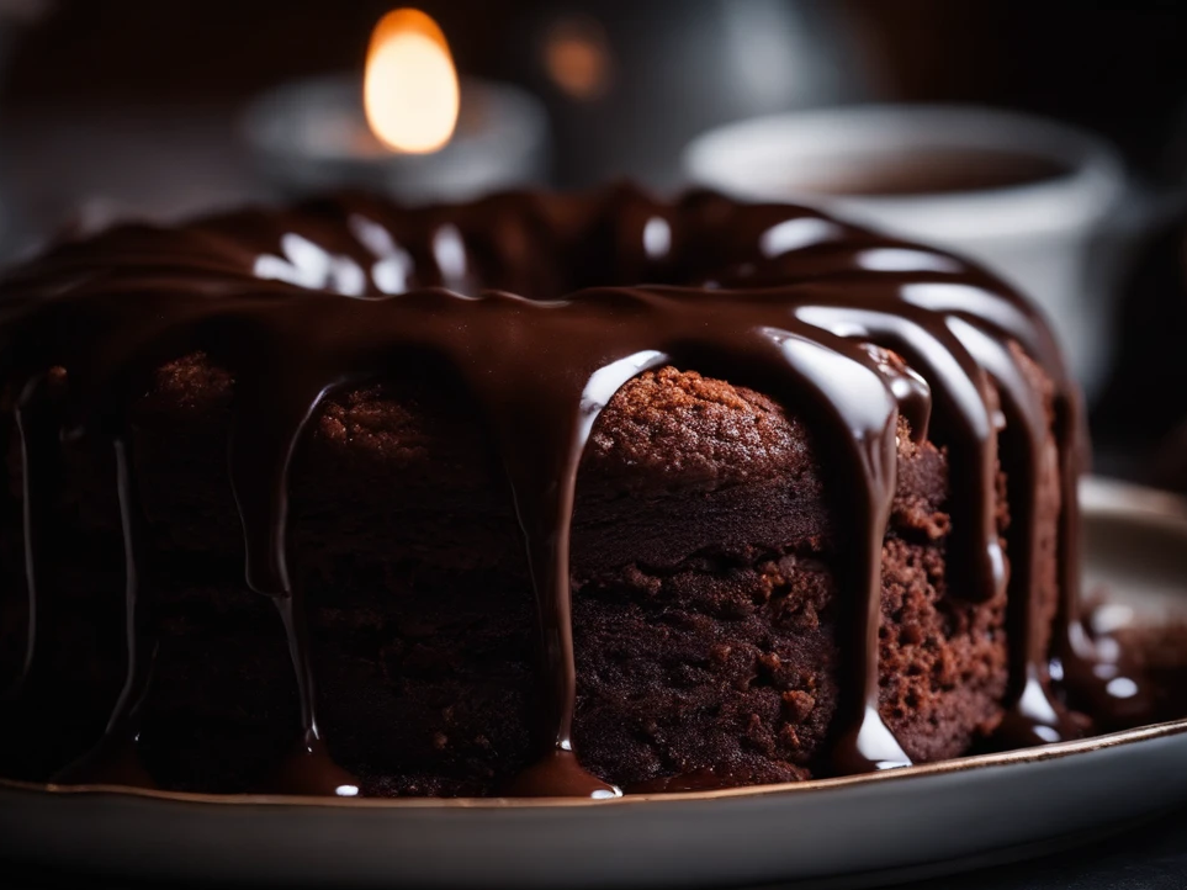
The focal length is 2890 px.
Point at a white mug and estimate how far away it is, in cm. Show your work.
Position in the image: (974, 217)
Endpoints: (701, 134), (1125, 250)
Span in the image = √((1125 - 701)² + (250 - 134)²) = 440 px
Physical span ≈ 10.7 cm
Depth = focal length · physical span / span in the image = 2890 · 10.7 / 440 = 70.3 cm
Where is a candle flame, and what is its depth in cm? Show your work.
Position in the image: (411, 83)
Endpoints: (402, 9), (417, 153)
Span in the image = √((417 - 402)² + (153 - 9)²) = 145 px
Physical span ≈ 3.6 cm
Depth = focal length · physical span / span in the image = 2890 · 3.6 / 145 = 71.8 cm
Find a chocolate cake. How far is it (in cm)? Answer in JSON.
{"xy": [503, 503], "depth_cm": 44.2}
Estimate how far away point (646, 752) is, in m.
0.46
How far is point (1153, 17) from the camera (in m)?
0.82
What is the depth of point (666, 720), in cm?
45.5
